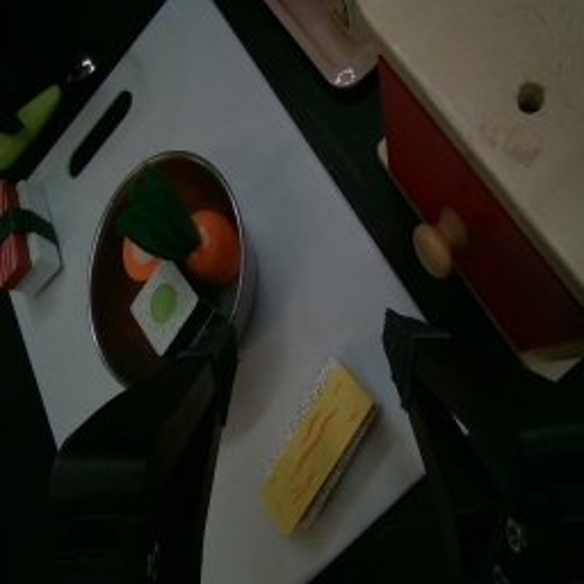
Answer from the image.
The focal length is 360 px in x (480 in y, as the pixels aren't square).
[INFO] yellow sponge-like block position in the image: (320, 448)
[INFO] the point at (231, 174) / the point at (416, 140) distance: 149 mm.
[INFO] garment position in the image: Garment not found.
